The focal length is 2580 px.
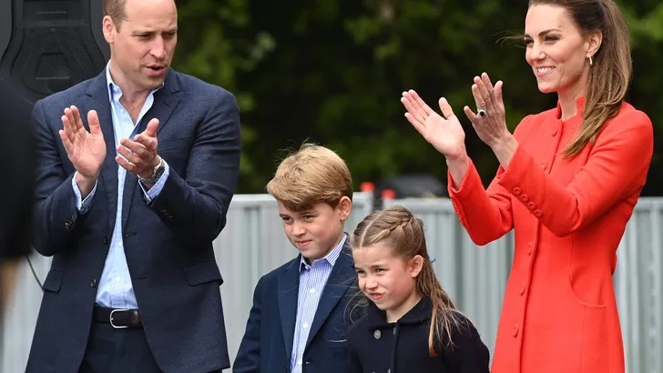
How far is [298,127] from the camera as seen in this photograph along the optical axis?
28078 millimetres

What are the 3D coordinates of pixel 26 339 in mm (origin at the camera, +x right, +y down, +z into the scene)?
(-1560, 786, 13211)

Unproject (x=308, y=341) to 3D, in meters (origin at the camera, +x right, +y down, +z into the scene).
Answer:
(-0.08, 0.52, 8.59)

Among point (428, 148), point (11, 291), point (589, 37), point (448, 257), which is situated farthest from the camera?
point (428, 148)

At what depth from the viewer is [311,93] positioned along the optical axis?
2792cm

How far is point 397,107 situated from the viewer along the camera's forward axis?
27203 millimetres

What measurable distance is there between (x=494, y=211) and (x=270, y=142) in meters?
20.3

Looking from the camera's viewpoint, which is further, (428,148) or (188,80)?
(428,148)

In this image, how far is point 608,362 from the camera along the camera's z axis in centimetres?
721

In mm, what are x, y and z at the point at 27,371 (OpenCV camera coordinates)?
(-1012, 618, 8602)

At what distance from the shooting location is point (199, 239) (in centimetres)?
835

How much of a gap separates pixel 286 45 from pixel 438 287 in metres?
19.7

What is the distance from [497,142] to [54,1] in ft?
10.5

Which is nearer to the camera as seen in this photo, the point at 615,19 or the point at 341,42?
the point at 615,19

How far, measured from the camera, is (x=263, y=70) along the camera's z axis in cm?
2789

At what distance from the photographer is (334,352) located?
8.59 meters

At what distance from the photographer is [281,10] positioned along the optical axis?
28.0 metres

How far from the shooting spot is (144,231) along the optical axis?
8.37m

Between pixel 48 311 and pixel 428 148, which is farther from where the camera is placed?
pixel 428 148

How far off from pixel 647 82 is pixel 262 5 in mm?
4398

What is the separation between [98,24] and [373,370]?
7.46 feet

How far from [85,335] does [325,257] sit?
96 centimetres

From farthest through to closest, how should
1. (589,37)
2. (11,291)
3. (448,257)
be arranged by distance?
(448,257) → (589,37) → (11,291)
